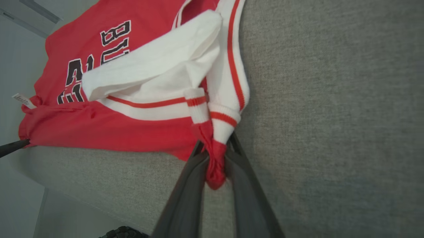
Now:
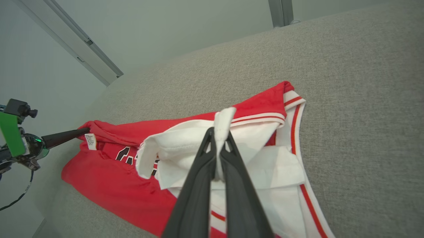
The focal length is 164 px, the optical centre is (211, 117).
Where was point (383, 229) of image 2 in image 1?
[311, 71]
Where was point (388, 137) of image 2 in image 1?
out of view
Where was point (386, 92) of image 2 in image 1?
out of view
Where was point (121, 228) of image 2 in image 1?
[81, 157]
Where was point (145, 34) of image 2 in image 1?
out of view
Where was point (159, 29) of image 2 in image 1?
out of view
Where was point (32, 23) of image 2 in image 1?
out of view
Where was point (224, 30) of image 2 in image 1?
out of view
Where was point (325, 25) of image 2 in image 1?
out of view
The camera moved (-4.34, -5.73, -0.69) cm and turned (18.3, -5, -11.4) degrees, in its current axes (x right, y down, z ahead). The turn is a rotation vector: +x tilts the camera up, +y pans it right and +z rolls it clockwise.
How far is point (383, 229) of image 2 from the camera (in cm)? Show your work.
Match in image 1: (311, 71)
Lens distortion: too large to triangulate
Estimated depth ≈ 9.9 cm
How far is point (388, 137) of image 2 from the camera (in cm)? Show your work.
Match in image 1: out of view, so can't triangulate
Estimated depth ≈ 12.6 cm
